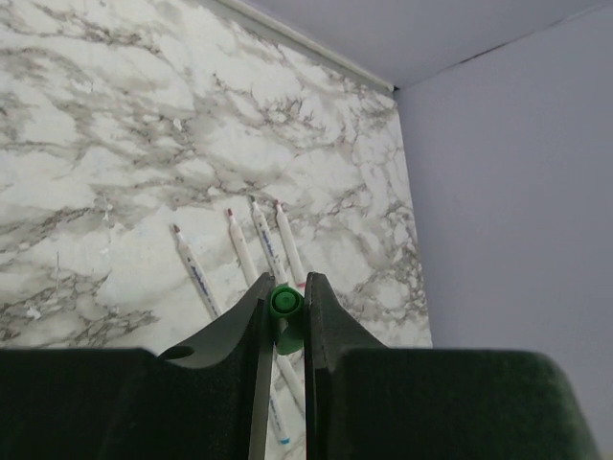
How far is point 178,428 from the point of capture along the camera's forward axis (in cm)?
4.4

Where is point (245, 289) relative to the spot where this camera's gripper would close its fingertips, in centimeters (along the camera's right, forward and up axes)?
(-6.2, 25.4, -4.0)

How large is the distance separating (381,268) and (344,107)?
10.66 inches

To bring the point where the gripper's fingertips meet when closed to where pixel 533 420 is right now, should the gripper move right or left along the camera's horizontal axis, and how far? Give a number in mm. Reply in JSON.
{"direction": "right", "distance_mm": 25}

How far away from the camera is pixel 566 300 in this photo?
2.070 feet

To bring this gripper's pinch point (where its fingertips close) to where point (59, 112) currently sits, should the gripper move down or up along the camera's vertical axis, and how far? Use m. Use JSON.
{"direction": "up", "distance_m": 0.113}

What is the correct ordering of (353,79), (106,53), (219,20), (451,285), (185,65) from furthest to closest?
(451,285) > (353,79) > (219,20) > (185,65) > (106,53)

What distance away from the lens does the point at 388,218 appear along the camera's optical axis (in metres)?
0.669

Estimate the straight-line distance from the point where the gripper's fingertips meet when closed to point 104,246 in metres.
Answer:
0.218

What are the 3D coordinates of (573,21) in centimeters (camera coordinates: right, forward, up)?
(43.4, 61.3, 35.2)

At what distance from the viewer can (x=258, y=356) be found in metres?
0.088

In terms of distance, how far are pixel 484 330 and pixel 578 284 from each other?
0.180m

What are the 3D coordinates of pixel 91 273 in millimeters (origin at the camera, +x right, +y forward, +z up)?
(-170, 289, -30)

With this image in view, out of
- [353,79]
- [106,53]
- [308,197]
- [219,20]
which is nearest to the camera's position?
[106,53]

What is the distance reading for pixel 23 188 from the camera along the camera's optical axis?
26.3 centimetres

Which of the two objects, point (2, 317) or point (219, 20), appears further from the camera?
point (219, 20)

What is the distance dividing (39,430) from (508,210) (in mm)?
760

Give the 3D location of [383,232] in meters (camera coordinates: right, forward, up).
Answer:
(0.127, 0.650, 0.005)

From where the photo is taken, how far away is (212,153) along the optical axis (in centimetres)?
39.4

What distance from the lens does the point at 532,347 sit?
0.665 meters

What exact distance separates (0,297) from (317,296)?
0.246 meters

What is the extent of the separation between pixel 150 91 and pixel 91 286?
0.607 feet

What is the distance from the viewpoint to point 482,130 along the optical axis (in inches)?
27.89

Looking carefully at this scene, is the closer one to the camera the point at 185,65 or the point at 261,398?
the point at 261,398

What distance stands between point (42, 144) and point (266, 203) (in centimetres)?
22.7

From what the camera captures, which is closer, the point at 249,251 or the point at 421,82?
the point at 249,251

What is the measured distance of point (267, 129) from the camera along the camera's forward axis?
18.25 inches
